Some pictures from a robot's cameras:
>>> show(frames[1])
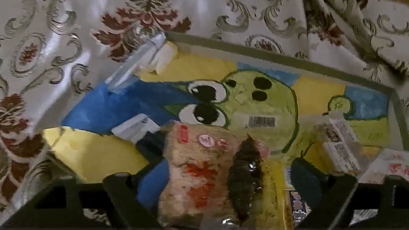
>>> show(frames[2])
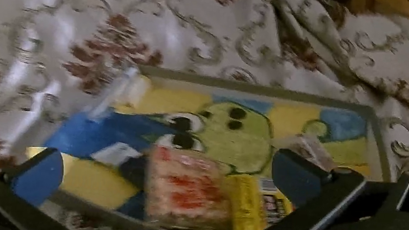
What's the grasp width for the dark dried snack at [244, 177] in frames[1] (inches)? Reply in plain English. 1.1 in wide.
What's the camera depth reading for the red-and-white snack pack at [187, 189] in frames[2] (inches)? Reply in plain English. It's roughly 10.6 in from the lens.
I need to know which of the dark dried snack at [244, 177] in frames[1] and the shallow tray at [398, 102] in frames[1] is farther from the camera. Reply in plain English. The shallow tray lies farther out.
